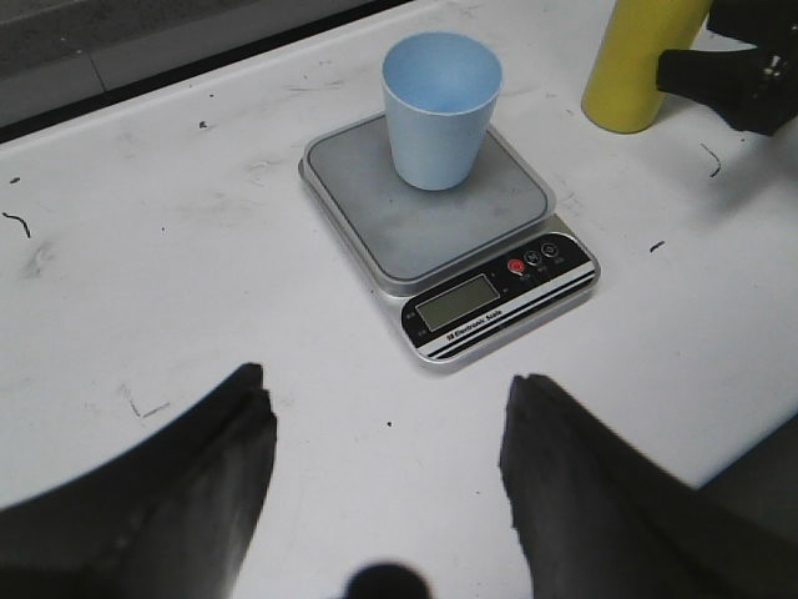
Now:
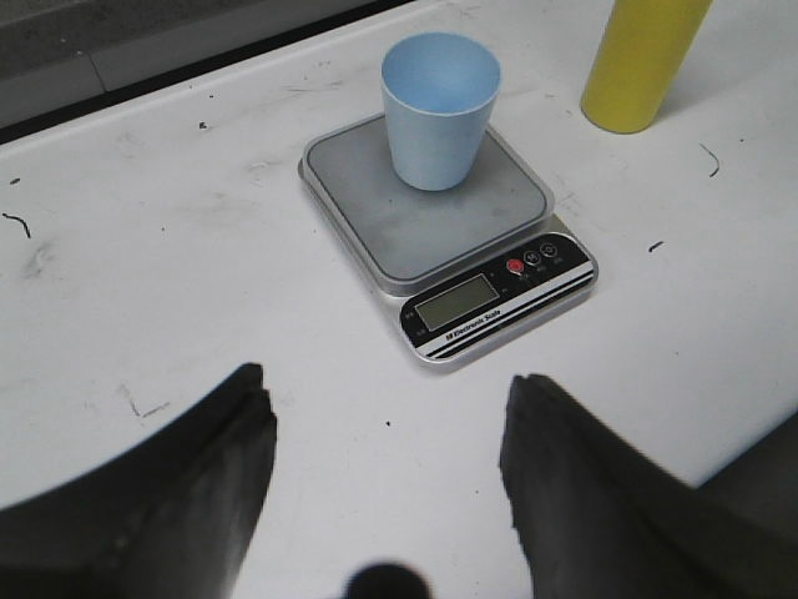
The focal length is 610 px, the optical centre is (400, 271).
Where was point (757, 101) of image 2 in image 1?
hidden
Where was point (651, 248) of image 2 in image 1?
[652, 249]
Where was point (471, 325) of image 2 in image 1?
[473, 325]
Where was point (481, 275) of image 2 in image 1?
[482, 275]
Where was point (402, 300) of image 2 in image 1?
[402, 300]
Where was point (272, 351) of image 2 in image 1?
[272, 351]
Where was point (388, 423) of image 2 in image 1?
[389, 424]
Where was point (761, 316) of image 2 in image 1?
[762, 316]
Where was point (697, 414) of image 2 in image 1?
[698, 415]
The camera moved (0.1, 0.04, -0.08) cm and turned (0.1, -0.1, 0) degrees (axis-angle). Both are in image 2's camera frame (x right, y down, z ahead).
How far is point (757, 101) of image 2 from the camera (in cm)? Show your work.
Match in image 1: hidden, so can't triangulate
Estimated depth ≈ 54.7 cm
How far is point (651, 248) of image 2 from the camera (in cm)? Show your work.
Match in image 1: (652, 249)
Lens distortion: small
Corrected for the turn = (652, 249) rotated by (-0.1, 0.1, 0) degrees = (653, 250)
Disparity in x = 653 - 651 = 2 px, too small to triangulate
Estimated depth ≈ 45.5 cm
